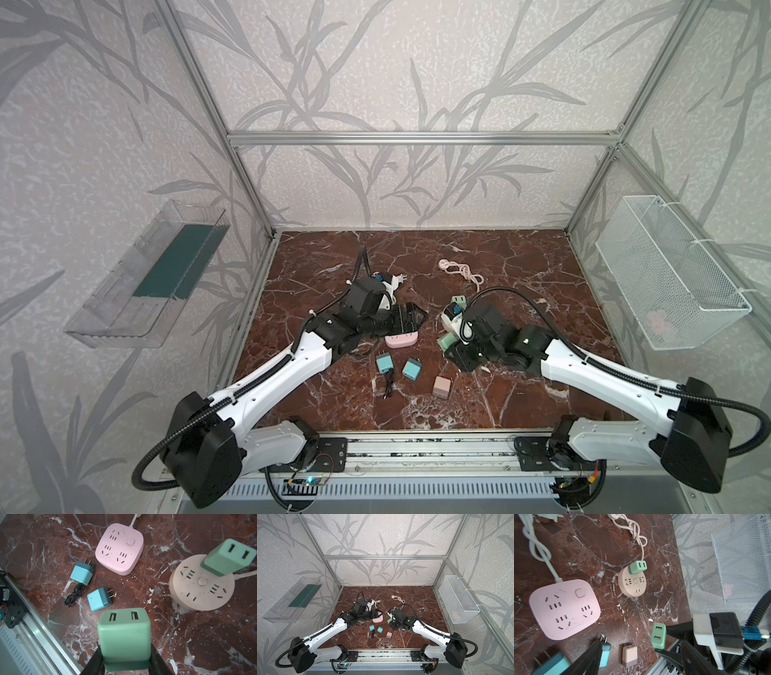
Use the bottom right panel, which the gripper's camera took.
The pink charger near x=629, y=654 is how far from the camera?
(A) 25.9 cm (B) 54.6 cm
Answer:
A
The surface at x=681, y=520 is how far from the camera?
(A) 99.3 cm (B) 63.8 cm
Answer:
B
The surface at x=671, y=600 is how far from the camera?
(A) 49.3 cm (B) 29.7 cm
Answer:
A
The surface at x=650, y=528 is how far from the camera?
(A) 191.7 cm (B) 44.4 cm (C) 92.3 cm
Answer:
B
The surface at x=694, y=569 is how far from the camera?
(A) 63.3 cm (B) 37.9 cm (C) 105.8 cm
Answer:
A
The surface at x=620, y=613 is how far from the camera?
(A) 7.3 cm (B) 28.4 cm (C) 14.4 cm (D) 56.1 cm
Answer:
B
